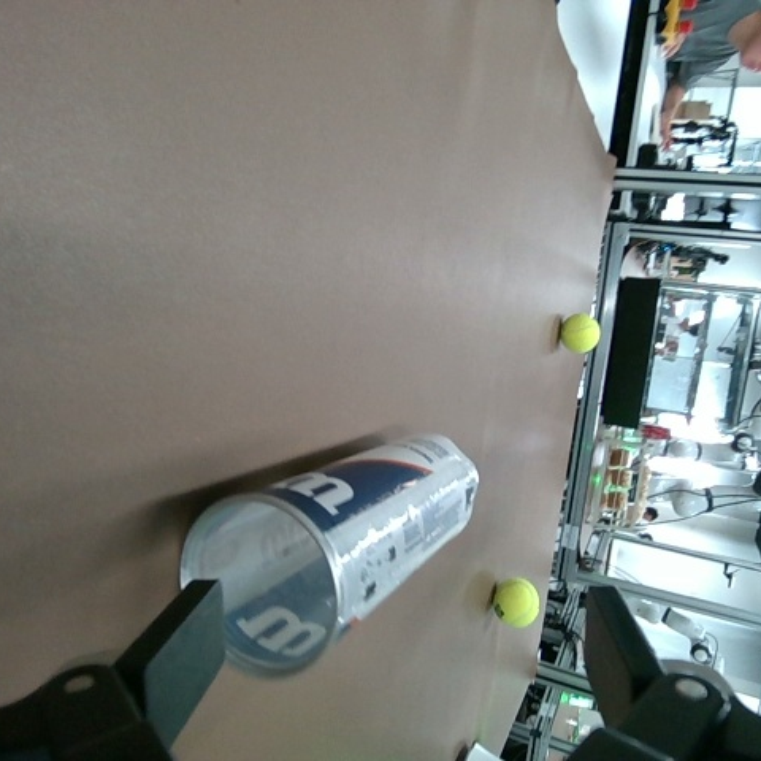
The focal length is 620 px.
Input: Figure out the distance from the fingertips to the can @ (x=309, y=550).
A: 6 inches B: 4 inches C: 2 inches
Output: B
